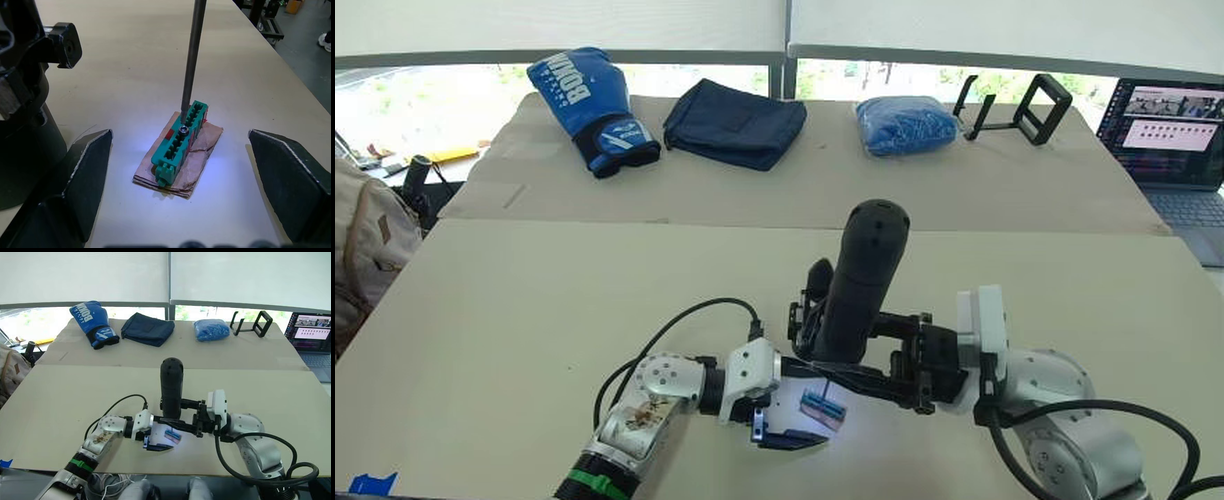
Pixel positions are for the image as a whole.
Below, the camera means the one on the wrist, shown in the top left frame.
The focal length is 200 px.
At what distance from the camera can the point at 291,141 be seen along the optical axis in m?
0.077

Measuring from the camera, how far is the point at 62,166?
6.5 centimetres

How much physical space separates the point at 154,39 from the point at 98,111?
0.348ft

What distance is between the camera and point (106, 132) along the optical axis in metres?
0.093

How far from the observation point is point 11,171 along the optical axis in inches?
2.91

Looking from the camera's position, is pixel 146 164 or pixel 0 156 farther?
pixel 146 164

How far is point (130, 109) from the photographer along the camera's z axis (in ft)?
0.405

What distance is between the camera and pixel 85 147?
75 mm

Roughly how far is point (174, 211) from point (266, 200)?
0.132ft

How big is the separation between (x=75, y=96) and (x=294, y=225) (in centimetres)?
12.9

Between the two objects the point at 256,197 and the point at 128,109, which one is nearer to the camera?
the point at 256,197

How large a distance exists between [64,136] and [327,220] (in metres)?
0.115

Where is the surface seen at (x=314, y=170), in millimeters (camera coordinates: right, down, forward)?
(47, 15, 63)

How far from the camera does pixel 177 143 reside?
93 mm

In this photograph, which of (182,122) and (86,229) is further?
(182,122)

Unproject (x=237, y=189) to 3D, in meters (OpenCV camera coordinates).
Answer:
(0.032, 0.029, 0.089)

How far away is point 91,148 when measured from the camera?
0.076 meters
